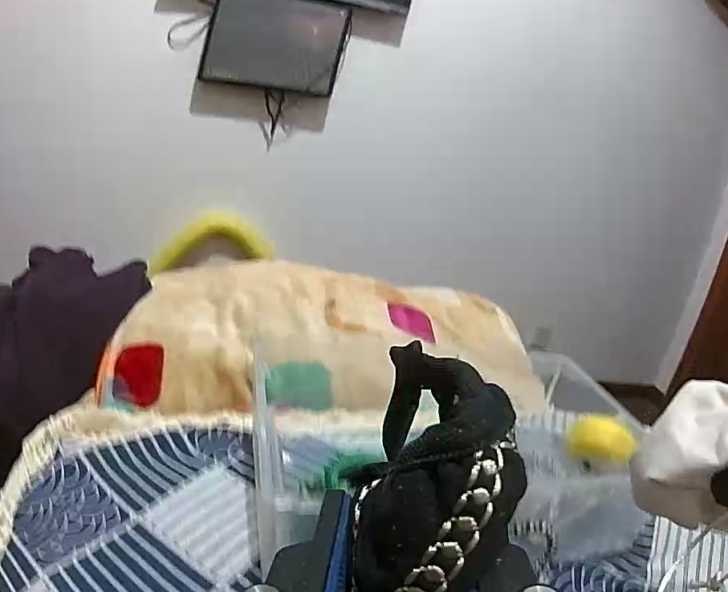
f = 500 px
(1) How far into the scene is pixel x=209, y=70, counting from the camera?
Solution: 126 centimetres or so.
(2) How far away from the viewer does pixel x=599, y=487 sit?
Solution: Around 23 centimetres.
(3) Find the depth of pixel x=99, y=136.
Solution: It's 131 centimetres away.
